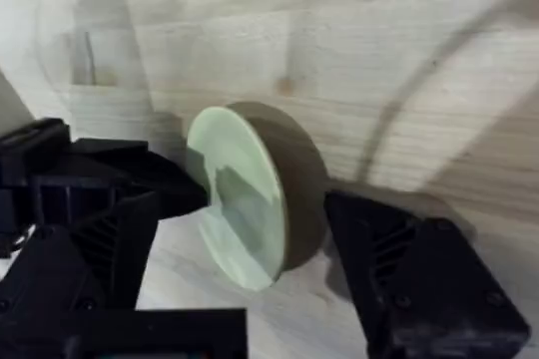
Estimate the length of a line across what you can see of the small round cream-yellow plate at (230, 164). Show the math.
Physical span ≈ 11.0 cm
Edges: (219, 107), (258, 289)
Apparent span = √((258 − 219)² + (289 − 107)²) = 186 px
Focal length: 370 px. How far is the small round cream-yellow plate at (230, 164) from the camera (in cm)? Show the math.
Depth = focal length × physical span / apparent span = 370 × 11.0 / 186 = 21.9 cm
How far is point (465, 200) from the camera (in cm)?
16.4
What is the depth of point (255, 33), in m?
0.212
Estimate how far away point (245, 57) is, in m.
0.220
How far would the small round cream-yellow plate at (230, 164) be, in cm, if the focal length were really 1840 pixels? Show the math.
Depth = focal length × physical span / apparent span = 1840 × 11.0 / 186 = 108.8 cm
